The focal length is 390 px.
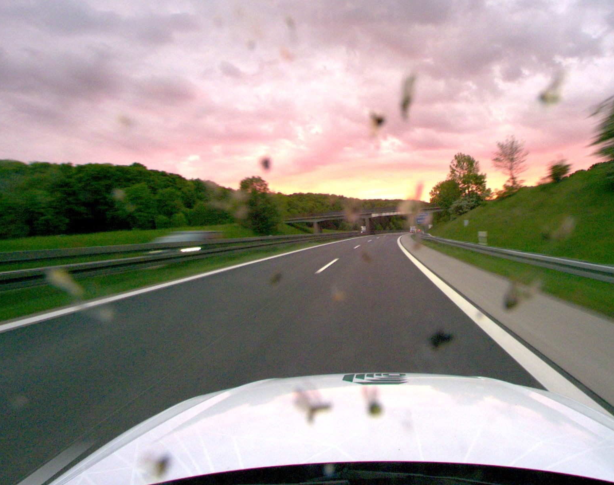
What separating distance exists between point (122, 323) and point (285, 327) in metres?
2.75

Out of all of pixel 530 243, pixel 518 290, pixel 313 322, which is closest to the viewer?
pixel 313 322

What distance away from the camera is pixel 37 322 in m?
7.31

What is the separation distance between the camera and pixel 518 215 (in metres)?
27.4

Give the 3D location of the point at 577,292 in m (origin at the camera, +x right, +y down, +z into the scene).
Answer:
(5.49, 1.02, 7.08)

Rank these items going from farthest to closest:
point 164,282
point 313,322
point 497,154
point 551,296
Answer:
1. point 497,154
2. point 164,282
3. point 551,296
4. point 313,322

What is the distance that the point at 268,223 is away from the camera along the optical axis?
78.0 meters

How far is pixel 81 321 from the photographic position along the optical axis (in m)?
7.30

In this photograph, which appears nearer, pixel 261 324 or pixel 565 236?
pixel 261 324

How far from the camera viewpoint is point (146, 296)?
32.5 feet

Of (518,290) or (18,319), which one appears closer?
(18,319)

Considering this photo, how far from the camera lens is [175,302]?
28.6 feet

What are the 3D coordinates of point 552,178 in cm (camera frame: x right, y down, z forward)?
(2248, -572, 3195)

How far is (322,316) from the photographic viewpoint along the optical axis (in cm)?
685

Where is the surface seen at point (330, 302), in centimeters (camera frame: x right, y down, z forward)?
(56, 123, 818)

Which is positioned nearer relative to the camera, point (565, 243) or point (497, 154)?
point (565, 243)

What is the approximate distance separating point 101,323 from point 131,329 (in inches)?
32.4

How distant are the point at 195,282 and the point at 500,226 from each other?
23286mm

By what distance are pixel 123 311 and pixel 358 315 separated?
4475 millimetres

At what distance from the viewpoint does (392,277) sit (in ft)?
38.6

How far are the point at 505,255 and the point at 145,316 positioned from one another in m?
10.4

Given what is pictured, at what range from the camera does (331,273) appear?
44.8ft

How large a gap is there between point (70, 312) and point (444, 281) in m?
8.60
